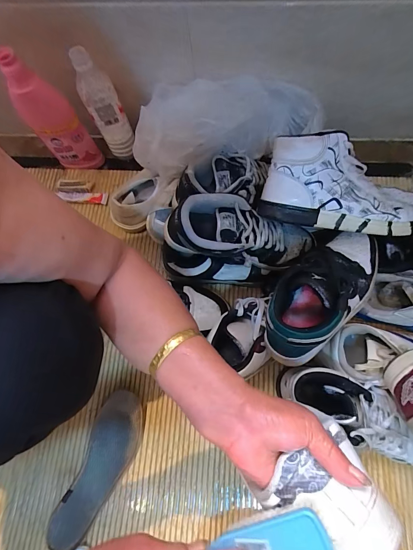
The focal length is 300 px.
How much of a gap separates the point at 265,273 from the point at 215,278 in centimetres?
9.2

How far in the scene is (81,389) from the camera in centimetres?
25.1

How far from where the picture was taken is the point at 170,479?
50.1cm

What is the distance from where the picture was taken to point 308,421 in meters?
0.260

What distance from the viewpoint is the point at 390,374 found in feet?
1.346

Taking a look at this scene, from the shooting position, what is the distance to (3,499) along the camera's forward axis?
1.765 ft

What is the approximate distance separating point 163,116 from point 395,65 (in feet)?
1.404

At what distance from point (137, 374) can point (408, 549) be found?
51.2cm

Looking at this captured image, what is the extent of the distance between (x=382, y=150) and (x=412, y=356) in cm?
52.9

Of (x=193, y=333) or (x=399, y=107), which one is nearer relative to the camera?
(x=193, y=333)

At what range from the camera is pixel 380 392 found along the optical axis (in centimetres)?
45.0

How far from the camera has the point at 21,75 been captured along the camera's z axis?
0.578 meters

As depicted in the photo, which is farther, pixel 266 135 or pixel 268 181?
pixel 266 135

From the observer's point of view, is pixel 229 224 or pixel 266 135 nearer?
pixel 229 224

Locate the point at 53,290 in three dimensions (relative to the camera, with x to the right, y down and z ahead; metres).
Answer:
(-0.130, 0.014, 0.264)

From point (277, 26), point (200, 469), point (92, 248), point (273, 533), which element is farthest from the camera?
point (277, 26)

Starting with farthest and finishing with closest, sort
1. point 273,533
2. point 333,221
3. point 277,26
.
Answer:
point 277,26, point 333,221, point 273,533

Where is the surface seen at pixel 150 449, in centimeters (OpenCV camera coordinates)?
(-9.5, 30.3, 52.5)

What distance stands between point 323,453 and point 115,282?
260 millimetres

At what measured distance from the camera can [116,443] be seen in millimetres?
527

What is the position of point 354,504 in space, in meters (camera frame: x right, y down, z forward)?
(0.122, 0.188, 0.236)

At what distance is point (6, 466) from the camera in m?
0.554

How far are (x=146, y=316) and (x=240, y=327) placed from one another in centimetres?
20.2
